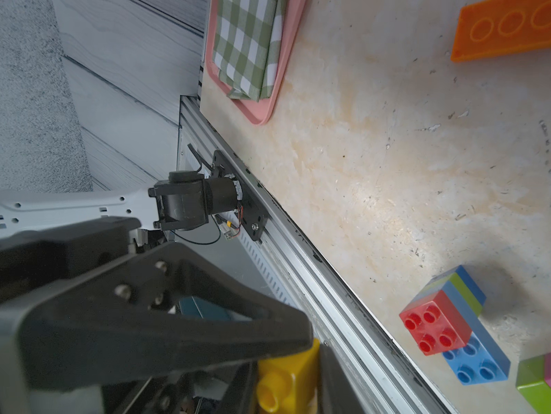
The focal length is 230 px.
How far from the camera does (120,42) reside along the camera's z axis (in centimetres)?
50.8

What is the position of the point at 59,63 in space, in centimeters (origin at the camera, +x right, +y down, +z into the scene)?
(-43.9, -27.1, 52.1)

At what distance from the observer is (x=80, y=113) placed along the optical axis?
0.573 meters

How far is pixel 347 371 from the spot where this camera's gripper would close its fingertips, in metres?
0.292

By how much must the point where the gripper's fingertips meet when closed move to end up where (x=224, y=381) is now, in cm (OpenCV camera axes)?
(-3.2, 2.2, 1.7)

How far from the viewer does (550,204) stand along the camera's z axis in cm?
14.9

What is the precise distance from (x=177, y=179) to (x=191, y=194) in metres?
0.033

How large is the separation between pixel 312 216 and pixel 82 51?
0.559m

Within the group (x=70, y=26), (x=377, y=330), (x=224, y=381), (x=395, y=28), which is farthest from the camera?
(x=70, y=26)

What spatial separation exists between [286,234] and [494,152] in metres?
0.269

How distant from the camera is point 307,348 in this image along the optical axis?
0.082m

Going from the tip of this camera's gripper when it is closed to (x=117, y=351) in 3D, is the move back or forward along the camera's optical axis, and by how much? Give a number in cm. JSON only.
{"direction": "back", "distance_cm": 3.1}

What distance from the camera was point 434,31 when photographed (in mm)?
192

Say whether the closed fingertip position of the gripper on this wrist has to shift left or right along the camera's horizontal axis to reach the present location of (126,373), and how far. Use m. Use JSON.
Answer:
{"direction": "left", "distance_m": 0.047}

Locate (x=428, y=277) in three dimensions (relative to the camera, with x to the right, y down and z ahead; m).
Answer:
(0.154, 0.066, 0.218)

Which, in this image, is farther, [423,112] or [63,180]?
[63,180]

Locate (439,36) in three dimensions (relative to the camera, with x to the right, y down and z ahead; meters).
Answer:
(0.136, -0.131, 0.189)

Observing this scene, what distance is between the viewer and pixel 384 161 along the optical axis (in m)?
0.239

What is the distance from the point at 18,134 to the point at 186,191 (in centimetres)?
47.5

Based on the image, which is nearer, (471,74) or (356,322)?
(471,74)

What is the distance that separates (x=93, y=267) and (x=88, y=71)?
60.5cm

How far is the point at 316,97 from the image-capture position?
0.297 metres

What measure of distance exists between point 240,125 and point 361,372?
0.420 meters

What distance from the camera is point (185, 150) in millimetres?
621

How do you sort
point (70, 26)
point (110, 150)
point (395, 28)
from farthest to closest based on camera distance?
1. point (110, 150)
2. point (70, 26)
3. point (395, 28)

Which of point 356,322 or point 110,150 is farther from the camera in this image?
point 110,150

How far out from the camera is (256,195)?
41.9 centimetres
